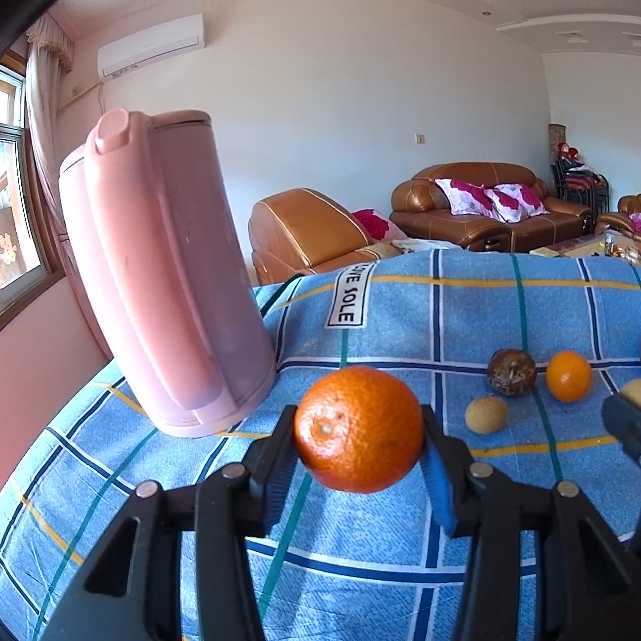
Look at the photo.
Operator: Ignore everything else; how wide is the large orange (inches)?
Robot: 1.7 in
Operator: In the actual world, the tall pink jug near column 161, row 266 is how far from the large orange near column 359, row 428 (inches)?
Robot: 3.9 in
